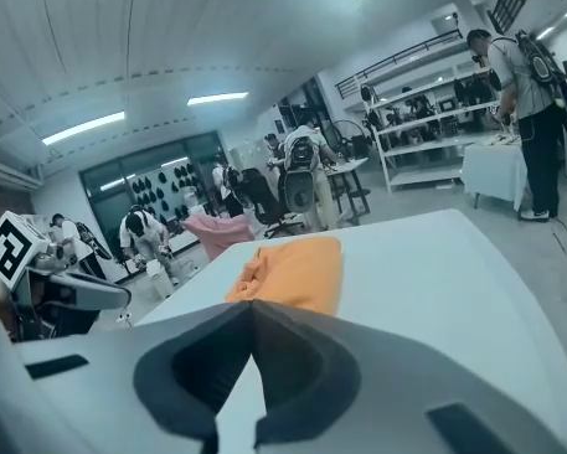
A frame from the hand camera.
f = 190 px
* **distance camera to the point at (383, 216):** 8 ft
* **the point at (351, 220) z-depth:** 8 ft
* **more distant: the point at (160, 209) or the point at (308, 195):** The point at (160, 209)
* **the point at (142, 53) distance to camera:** 4 ft
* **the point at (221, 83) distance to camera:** 9 ft
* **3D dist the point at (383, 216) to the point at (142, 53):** 11 ft
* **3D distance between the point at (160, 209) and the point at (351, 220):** 13 ft
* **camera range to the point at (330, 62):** 10 ft
